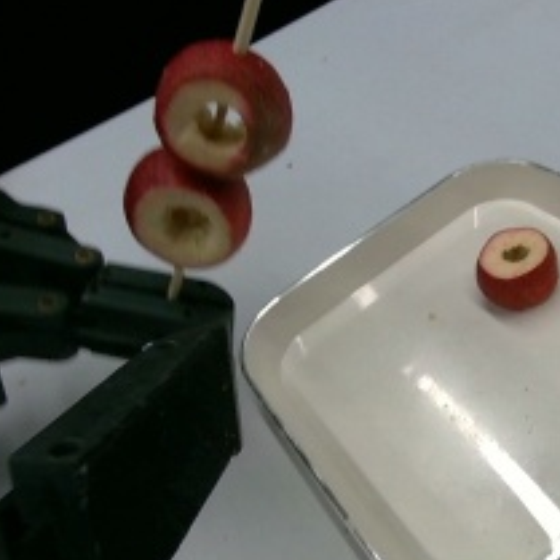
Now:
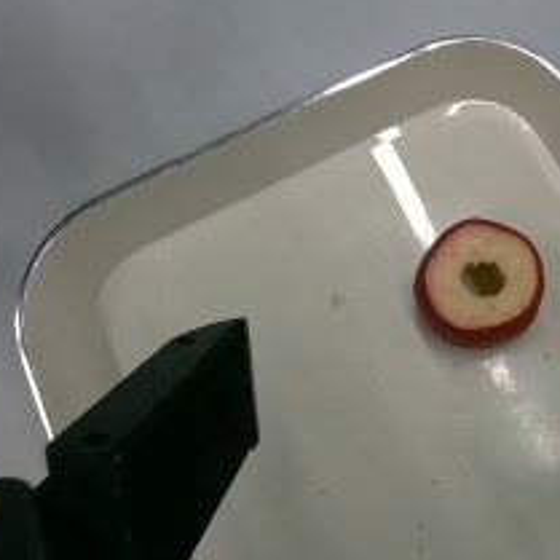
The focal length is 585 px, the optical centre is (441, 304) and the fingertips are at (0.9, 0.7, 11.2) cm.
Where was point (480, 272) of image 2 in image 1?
[512, 252]
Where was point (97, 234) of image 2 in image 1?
[277, 325]
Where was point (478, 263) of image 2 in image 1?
[510, 249]
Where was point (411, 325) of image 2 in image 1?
[482, 312]
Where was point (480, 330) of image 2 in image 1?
[521, 275]
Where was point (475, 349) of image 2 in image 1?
[528, 309]
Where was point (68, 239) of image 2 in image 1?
[262, 328]
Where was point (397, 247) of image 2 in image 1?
[464, 279]
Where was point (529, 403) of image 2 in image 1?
out of view
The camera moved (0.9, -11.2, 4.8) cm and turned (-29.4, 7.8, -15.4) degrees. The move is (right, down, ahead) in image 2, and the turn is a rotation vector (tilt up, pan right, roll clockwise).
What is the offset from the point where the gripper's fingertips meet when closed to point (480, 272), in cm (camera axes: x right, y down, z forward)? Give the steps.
Same point in image 1: (512, 252)
Lens distortion: small
Without the rotation = (512, 252) rotated by (29.4, -7.8, 15.4) degrees = (497, -76)
Disparity in y = -76 - 272 = -348 px
Pixels from centre = -76 - 304 = -380 px
Depth = (focal length * move down - pixels from centre * move ahead) / disparity = (585 * (-11.2) - (-380) * 4.8) / (-348) = (-6552 - (-1824)) / (-348) = -4728 / (-348) = 13.6 cm
Right of the camera = (x - centre x) * depth / focal length = (480 - 441) * 13.6 / 585 = 0.9 cm
Down from the camera = (y - centre y) * depth / focal length = (272 - 304) * 13.6 / 585 = -0.7 cm
Offset = (right, down, depth) - fingertips = (0.9, -0.7, 13.6) - (0.9, 0.7, 11.2) = (0.0, -1.4, 2.4) cm
Between the fingers? no
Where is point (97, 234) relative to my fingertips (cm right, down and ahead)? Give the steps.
Same point in image 1: (277, 325)
Lens distortion: small
Without the rotation = (277, 325) rotated by (29.4, -7.8, 15.4) degrees = (200, -74)
Disparity in y = -74 - 234 = -308 px
Pixels from centre = -74 - 304 = -378 px
Depth = (focal length * move down - pixels from centre * move ahead) / disparity = (585 * (-11.2) - (-378) * 4.8) / (-308) = (-6552 - (-1814.4)) / (-308) = -4737.6 / (-308) = 15.4 cm
Right of the camera = (x - centre x) * depth / focal length = (97 - 441) * 15.4 / 585 = -9.1 cm
Down from the camera = (y - centre y) * depth / focal length = (234 - 304) * 15.4 / 585 = -1.8 cm
Offset = (right, down, depth) - fingertips = (-9.1, -1.8, 15.4) - (0.9, 0.7, 11.2) = (-10.0, -2.5, 4.2) cm
Between the fingers? no
